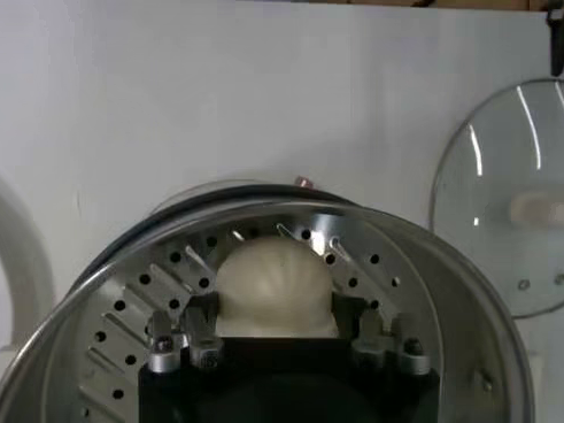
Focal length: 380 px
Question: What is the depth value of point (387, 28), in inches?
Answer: 15.5 in

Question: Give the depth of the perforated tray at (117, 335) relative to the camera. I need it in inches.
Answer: 9.6 in

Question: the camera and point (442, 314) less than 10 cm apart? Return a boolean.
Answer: False

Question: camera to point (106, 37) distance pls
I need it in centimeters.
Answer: 32.7 cm

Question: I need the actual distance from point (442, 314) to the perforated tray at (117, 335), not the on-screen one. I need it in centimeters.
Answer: 22.6 cm

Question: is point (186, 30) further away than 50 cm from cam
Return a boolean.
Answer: False

